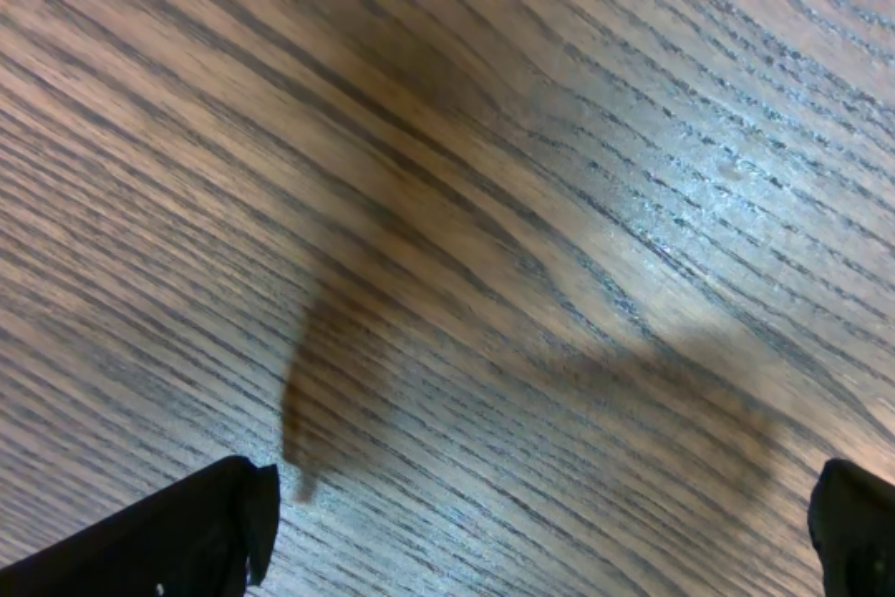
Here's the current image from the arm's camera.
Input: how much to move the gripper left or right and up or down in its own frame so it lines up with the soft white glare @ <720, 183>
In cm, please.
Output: right by 3.4 cm, up by 5.0 cm
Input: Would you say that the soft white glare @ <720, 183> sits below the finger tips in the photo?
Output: no
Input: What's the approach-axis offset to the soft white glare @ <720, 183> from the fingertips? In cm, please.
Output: 1.9 cm
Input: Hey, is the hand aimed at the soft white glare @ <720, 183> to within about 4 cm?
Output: no
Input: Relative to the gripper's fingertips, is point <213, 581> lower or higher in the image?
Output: lower
